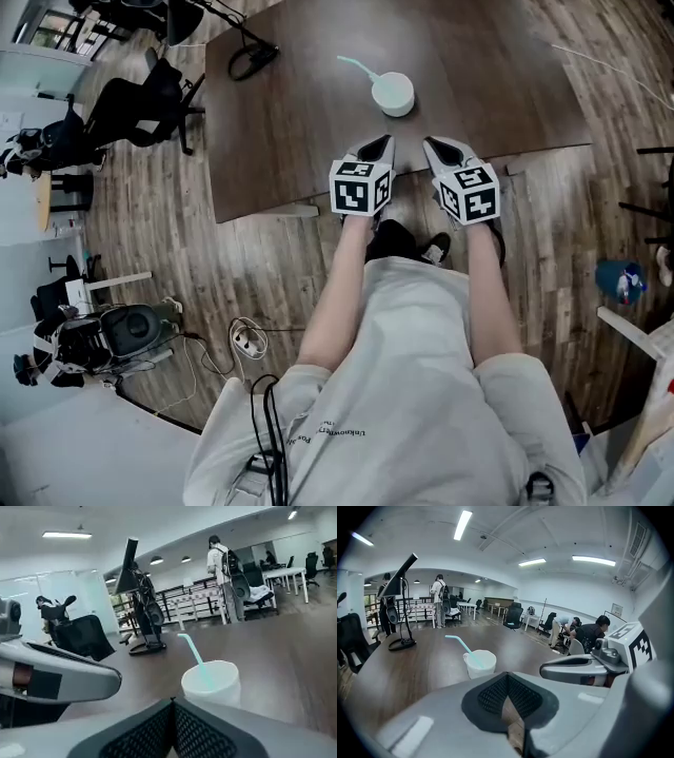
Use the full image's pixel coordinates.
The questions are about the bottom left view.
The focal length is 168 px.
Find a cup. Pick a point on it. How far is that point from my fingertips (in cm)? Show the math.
Where the fingertips would meet: pixel (167, 696), depth ≈ 10.7 cm
Cup: pixel (212, 684), depth ≈ 25.4 cm
Forward = object depth − fingertip depth = 25.4 − 10.7 = 14.7 cm
Right of the fingertips ≈ 6.3 cm
Down from the fingertips ≈ 5.3 cm
Straight-line distance = √(forward² + right² + down²) = √(14.7² + 6.3² + 5.3²) = 16.8 cm
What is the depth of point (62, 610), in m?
1.136
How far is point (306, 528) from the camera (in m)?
4.240
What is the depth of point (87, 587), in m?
4.767
